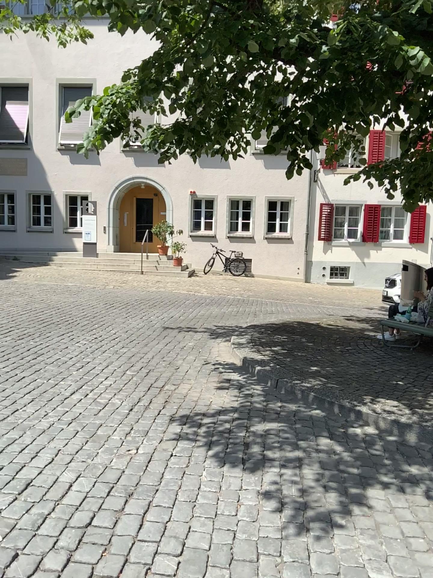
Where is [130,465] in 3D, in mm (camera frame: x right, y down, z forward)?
(-555, 1138, 3082)

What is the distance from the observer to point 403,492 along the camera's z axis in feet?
9.41

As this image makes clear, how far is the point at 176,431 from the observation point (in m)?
3.63

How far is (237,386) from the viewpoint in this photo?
15.4 feet

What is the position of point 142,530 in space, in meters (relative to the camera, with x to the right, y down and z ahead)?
(-0.38, 1.21, 2.40)

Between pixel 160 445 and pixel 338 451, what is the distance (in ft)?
4.11

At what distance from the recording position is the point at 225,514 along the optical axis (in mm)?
2568

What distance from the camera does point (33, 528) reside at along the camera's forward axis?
2.38m

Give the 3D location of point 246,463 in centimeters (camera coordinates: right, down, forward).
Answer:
(19, 115, 316)

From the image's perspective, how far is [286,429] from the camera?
12.3 feet

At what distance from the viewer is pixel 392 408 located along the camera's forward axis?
4.11 metres

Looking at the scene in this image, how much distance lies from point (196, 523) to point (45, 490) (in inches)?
35.5

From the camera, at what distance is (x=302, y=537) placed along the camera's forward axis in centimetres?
241

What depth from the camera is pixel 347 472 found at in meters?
3.09
